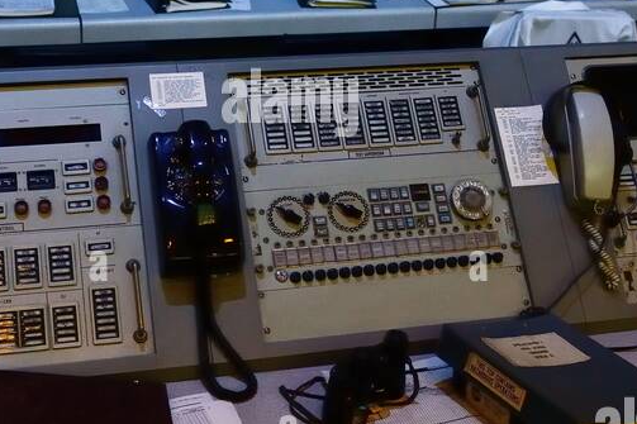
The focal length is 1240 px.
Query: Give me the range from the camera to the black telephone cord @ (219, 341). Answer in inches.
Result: It's roughly 62.5in from the lens.
